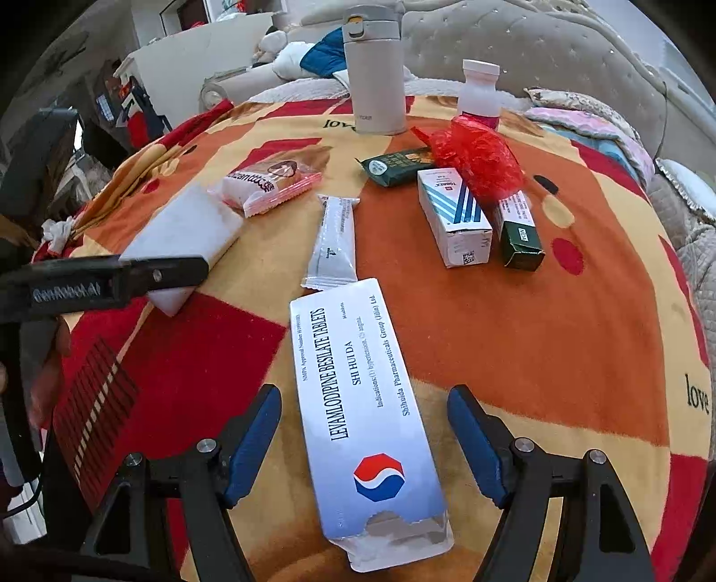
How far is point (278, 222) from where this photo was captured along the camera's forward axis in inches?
7.81

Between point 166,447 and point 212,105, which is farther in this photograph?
point 212,105

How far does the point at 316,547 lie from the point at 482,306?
0.473 ft

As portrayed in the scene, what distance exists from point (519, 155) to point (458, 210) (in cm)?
19.7

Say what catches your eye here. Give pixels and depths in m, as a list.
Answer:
- red plastic bag (479, 156): 0.140 m
- tablet box (363, 403): 0.101 m
- sachet (336, 241): 0.157 m

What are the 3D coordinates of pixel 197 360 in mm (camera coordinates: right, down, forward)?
(-96, 25, 141)

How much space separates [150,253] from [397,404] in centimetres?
17.6

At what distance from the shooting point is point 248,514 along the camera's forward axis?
0.095 meters

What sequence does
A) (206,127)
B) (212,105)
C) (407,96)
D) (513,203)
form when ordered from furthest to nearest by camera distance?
1. (212,105)
2. (206,127)
3. (407,96)
4. (513,203)

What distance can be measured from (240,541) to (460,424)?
112 millimetres

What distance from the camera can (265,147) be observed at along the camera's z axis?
0.966 ft

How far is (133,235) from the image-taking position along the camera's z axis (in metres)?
0.241

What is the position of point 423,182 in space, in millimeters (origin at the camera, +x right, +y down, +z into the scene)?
(41, -88, 161)

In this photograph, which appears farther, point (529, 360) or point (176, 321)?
point (176, 321)

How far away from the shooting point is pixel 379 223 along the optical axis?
183 mm

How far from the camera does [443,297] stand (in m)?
0.146

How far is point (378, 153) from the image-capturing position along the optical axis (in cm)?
24.2

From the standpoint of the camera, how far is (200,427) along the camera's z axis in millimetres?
119
